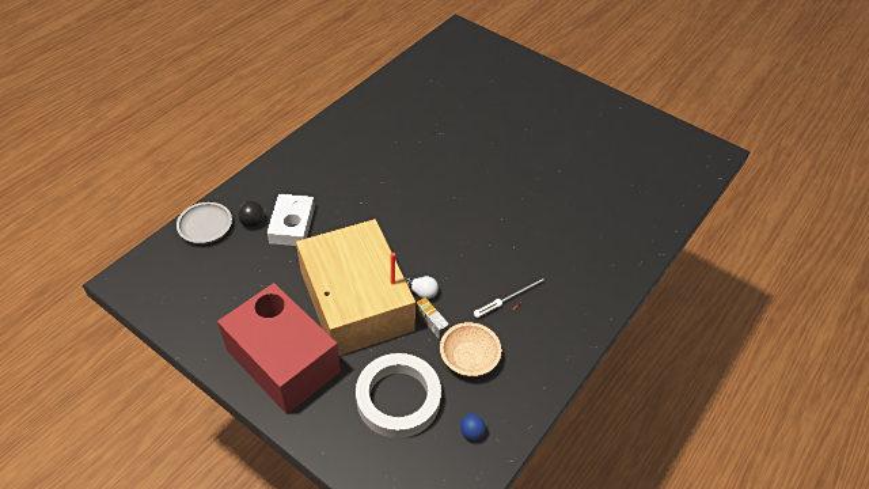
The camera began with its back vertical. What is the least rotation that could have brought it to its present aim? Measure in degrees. 50 deg
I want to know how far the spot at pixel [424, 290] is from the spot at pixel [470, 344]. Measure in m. 0.10 m
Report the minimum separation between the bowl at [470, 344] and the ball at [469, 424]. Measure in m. 0.05 m
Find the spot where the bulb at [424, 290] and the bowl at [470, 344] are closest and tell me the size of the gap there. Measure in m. 0.06 m
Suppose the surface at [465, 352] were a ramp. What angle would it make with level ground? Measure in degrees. 0 deg
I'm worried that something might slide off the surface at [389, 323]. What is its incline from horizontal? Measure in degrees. 90 deg
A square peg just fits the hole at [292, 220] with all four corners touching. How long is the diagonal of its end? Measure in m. 0.03 m
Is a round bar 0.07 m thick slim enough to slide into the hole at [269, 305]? nope
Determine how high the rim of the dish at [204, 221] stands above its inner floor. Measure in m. 0.01 m
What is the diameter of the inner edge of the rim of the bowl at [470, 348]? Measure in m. 0.07 m
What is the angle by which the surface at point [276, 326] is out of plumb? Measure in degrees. 90 deg
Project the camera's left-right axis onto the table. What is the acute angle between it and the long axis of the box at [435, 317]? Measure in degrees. 53 deg
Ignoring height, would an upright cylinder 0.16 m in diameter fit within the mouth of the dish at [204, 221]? nope
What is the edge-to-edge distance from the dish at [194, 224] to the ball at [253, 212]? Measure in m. 0.01 m
